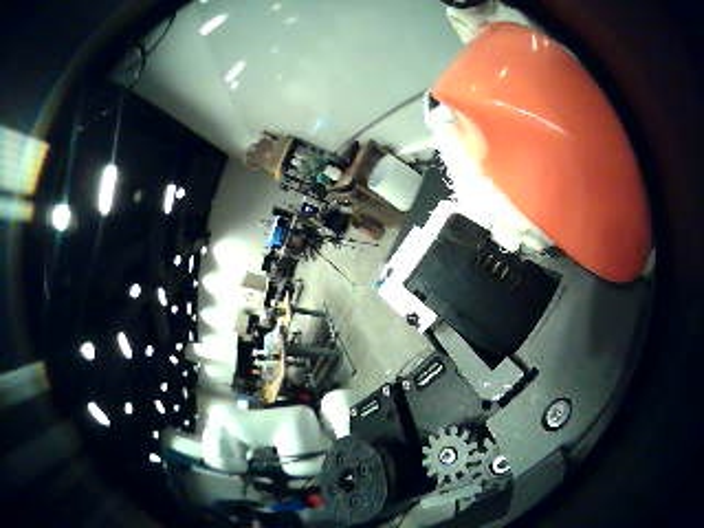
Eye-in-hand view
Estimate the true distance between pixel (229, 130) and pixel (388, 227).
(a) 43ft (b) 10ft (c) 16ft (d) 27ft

(b)

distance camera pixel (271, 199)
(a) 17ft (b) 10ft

(a)

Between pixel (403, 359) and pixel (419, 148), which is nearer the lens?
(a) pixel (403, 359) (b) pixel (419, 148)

(b)

